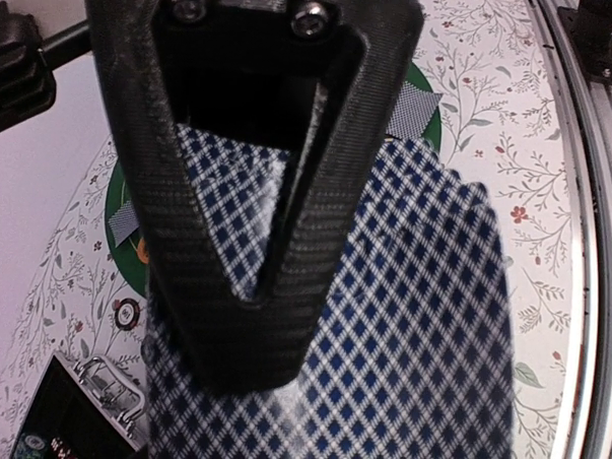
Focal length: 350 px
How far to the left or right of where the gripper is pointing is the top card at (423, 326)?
22 mm right.
